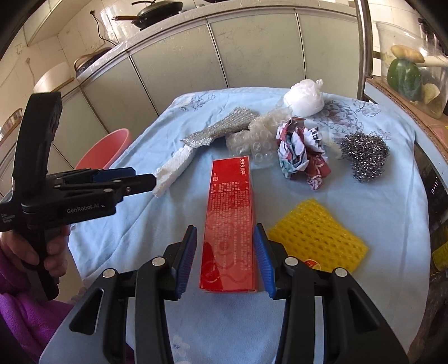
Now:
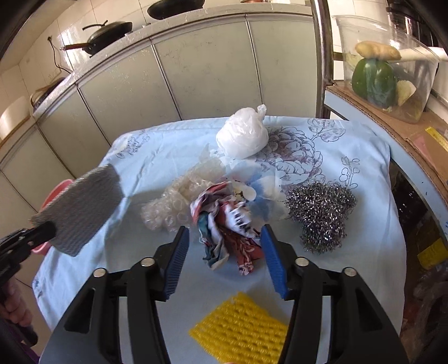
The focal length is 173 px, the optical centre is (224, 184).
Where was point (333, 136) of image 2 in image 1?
[371, 112]
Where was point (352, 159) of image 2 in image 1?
[386, 132]
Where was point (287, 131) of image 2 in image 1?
[337, 103]
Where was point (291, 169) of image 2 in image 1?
[340, 130]
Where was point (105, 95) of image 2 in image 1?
[157, 64]
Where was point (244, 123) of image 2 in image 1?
[308, 88]
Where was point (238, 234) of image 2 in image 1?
[313, 148]
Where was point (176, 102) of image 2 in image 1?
[227, 78]
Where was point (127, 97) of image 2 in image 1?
[180, 68]
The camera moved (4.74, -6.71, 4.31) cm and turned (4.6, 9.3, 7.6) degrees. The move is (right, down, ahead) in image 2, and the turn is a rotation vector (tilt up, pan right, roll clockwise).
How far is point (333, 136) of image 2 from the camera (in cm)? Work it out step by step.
In image 1: (371, 112)
Lens distortion: too large to triangulate
Estimated depth: about 19.2 cm
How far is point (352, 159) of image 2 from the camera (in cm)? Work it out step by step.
In image 1: (386, 132)
Lens distortion: too large to triangulate
Estimated depth: about 17.1 cm
